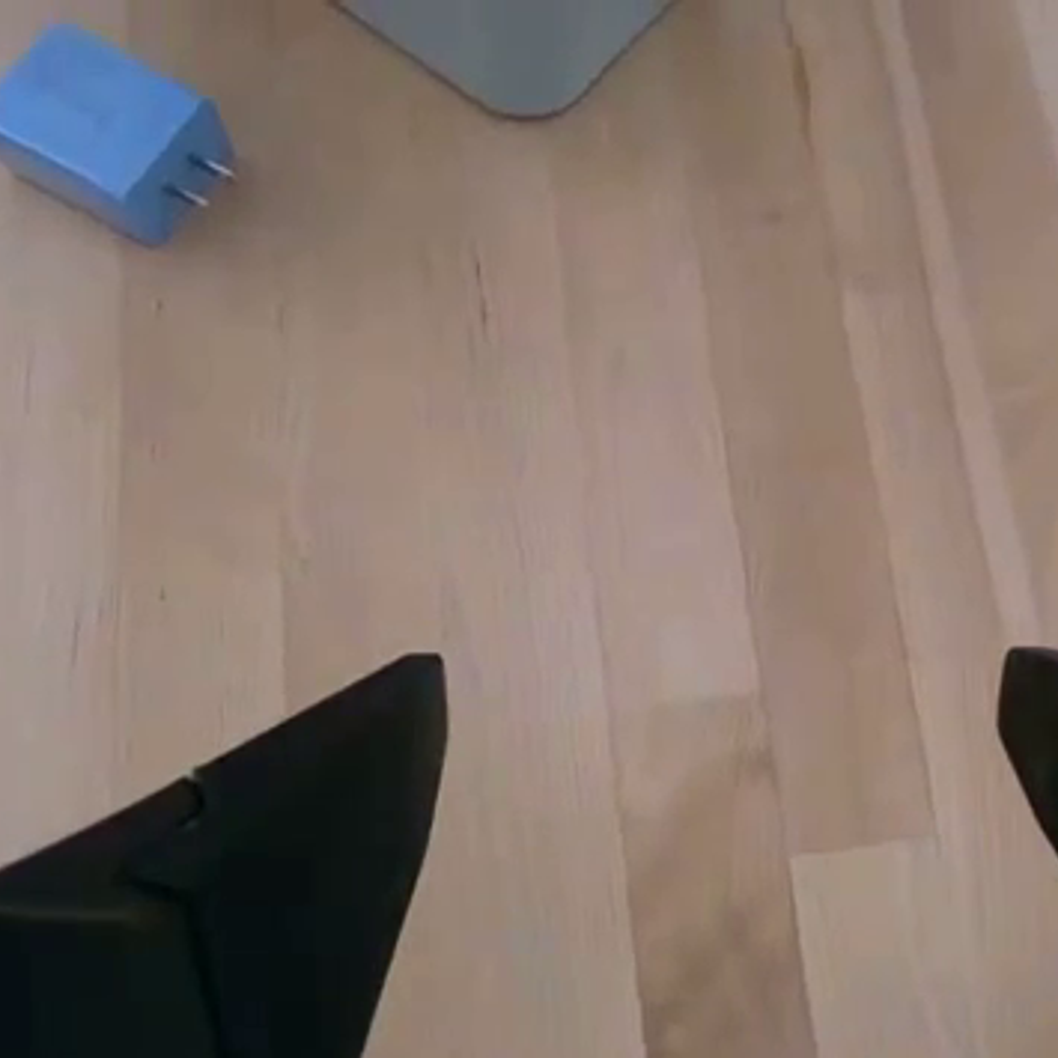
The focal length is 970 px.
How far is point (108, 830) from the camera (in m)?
0.067
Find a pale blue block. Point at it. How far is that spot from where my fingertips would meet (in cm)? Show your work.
Where the fingertips would meet: pixel (739, 702), depth ≈ 10.9 cm
Pale blue block: pixel (102, 132), depth ≈ 29.4 cm
Ahead = object depth − fingertip depth = 29.4 − 10.9 = 18.5 cm
Right of the fingertips ≈ -17.6 cm
Down from the fingertips ≈ -14.2 cm
Total distance = √(ahead² + right² + down²) = √(18.5² + (-17.6)² + (-14.2)²) = 29.2 cm
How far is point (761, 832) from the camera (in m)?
0.284
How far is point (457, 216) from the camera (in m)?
0.328
